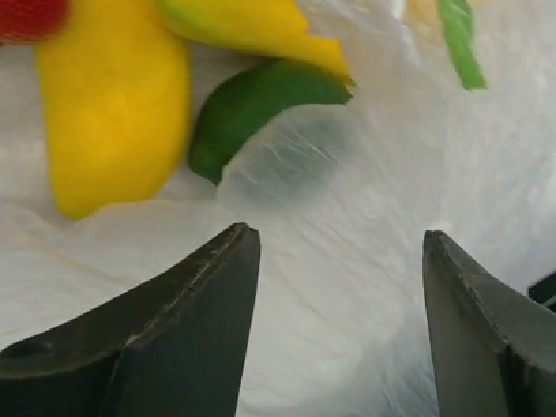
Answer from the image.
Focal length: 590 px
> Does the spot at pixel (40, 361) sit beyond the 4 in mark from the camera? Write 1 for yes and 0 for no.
0
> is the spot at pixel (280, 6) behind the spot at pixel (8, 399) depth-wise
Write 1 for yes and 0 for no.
1
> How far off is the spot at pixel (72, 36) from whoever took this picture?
9.7 in
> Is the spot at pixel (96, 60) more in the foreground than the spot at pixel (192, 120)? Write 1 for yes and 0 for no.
1
